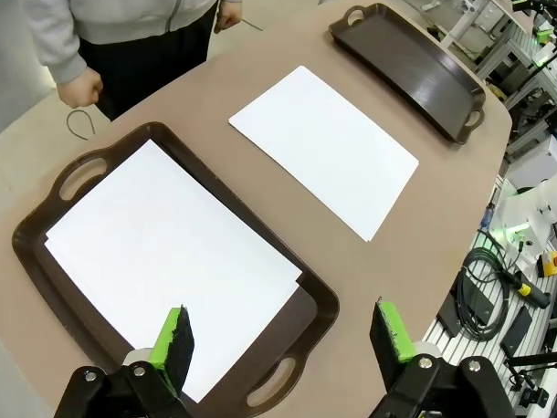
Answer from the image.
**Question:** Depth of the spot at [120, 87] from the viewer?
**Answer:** 64.6 cm

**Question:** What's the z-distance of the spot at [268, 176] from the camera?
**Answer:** 50.2 cm

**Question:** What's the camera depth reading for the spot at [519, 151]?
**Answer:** 195.1 cm

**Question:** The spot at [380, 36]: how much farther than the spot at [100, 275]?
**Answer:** 33.2 cm

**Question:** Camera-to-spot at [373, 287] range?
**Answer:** 47.9 cm

